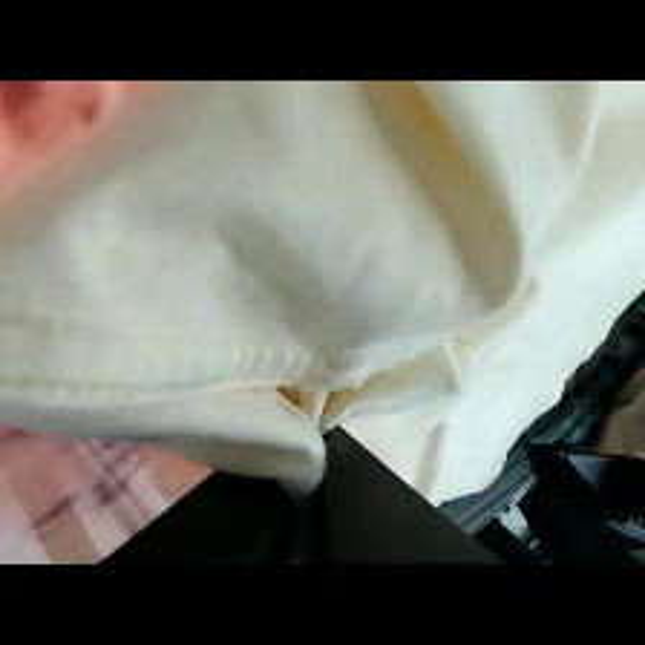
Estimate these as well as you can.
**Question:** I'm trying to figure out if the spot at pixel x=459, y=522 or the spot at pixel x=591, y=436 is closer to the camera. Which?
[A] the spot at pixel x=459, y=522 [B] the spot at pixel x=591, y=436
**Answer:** [A]

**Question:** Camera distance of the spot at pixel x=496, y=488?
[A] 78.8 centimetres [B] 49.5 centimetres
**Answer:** [A]

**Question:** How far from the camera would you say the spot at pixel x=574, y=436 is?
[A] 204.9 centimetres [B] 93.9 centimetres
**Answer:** [B]

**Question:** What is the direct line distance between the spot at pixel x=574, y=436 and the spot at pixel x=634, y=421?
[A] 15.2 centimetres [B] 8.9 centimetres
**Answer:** [B]

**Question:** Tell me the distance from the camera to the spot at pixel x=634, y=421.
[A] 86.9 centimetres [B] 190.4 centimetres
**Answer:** [A]

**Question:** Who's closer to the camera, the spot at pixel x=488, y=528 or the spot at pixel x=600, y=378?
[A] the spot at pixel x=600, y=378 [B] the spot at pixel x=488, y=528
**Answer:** [B]

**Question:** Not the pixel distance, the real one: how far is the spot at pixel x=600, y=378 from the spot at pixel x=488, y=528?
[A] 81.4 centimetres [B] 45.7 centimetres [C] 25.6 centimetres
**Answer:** [C]

